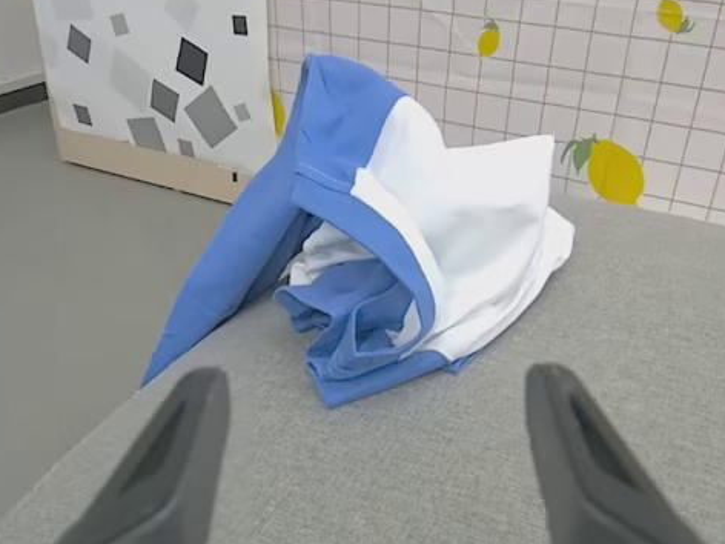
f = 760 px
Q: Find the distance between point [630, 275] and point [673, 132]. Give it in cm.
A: 62.4 centimeters
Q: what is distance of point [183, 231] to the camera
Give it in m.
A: 1.338 meters
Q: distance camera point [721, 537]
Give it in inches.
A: 11.0 inches
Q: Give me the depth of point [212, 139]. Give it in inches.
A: 53.4 inches
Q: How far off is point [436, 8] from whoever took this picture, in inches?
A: 42.4 inches
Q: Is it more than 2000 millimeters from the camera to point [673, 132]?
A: No
